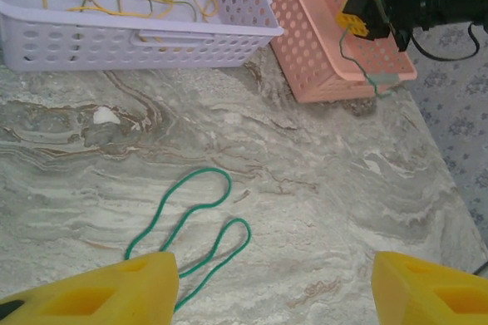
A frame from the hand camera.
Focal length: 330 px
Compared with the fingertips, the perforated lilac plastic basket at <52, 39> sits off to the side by 6.3 in to the left.
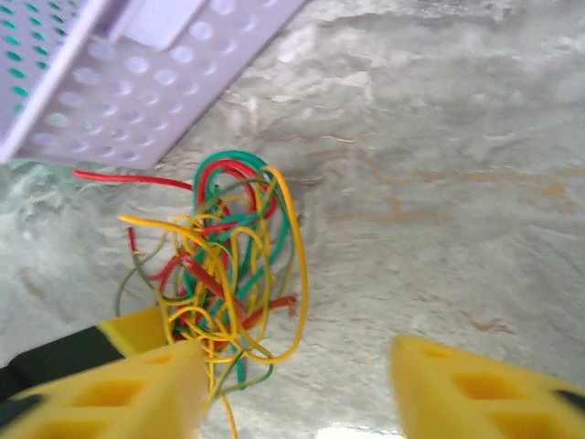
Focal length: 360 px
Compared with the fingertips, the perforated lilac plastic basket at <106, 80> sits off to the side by 3.3 in to the left.
